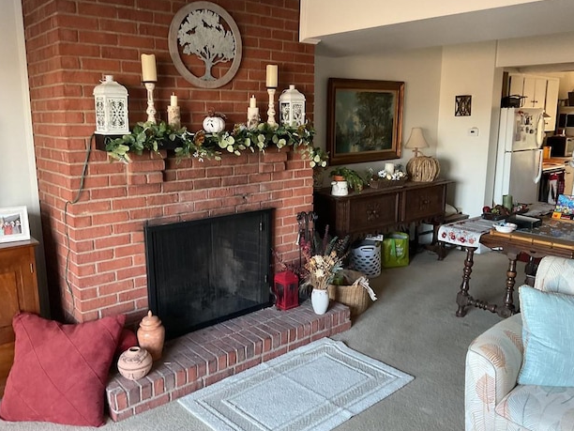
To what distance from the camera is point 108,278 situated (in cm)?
281

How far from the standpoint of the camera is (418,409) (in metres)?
2.55

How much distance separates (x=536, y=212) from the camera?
3.89m

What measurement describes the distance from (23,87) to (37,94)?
15 cm

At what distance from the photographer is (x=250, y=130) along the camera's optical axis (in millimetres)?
3072

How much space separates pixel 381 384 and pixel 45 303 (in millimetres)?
2081

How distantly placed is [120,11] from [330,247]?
200cm

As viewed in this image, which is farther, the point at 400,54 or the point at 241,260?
the point at 400,54

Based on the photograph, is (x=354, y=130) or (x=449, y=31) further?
(x=354, y=130)

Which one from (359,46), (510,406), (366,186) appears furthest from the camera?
(366,186)

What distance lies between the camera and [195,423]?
2.46m

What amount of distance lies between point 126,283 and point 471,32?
2638 millimetres

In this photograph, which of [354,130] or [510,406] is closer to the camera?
[510,406]

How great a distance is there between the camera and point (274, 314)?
11.0 ft

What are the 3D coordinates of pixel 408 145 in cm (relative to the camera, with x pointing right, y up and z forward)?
(129, 75, 529)

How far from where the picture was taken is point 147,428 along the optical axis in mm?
2414

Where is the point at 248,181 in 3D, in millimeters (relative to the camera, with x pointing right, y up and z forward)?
(-254, 221, 3270)

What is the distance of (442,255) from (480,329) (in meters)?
1.69

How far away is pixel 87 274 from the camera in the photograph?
2726mm

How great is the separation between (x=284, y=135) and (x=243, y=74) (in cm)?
46

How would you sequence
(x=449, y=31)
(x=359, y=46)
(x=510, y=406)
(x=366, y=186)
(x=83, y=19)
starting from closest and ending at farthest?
(x=510, y=406)
(x=83, y=19)
(x=449, y=31)
(x=359, y=46)
(x=366, y=186)

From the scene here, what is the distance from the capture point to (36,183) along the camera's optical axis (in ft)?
9.91

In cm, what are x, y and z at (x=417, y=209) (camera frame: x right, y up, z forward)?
(129, 6, 491)
